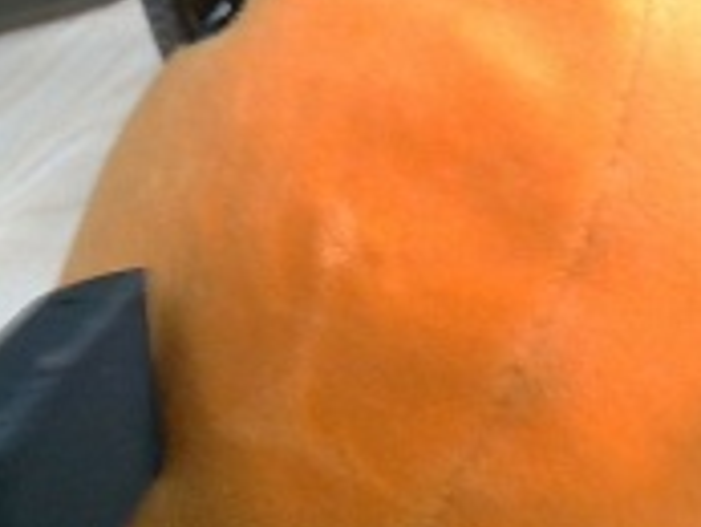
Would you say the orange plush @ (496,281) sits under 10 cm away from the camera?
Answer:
yep
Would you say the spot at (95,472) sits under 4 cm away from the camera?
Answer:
nope
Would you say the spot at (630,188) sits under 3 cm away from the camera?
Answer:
nope
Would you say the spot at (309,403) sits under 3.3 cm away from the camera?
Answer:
nope
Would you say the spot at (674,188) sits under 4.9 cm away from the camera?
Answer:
nope
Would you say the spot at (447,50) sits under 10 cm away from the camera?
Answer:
yep
